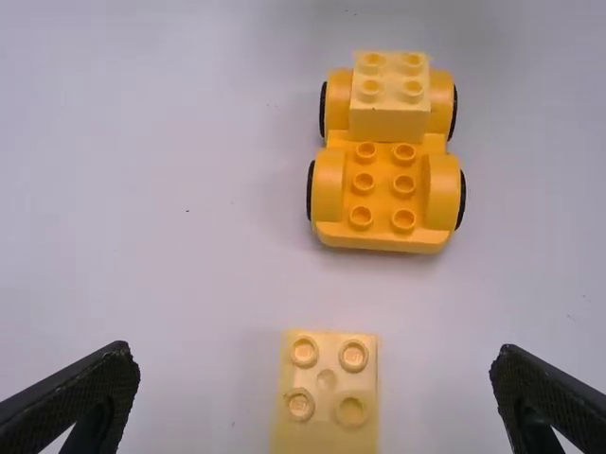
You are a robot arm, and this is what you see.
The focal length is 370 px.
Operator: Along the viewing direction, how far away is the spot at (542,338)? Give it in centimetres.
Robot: The camera is separated from the spot at (542,338) by 13.8 cm.
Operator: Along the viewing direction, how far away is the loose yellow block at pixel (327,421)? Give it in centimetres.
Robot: The camera is separated from the loose yellow block at pixel (327,421) by 11.2 cm.
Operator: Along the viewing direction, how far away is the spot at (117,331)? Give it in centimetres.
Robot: The camera is separated from the spot at (117,331) by 15.2 cm.
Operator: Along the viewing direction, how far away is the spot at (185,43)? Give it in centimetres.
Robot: The camera is separated from the spot at (185,43) by 23.7 cm.
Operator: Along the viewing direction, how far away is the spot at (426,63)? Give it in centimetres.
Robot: The camera is separated from the spot at (426,63) by 15.5 cm.
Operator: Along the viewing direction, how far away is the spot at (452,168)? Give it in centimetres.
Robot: The camera is separated from the spot at (452,168) by 13.7 cm.
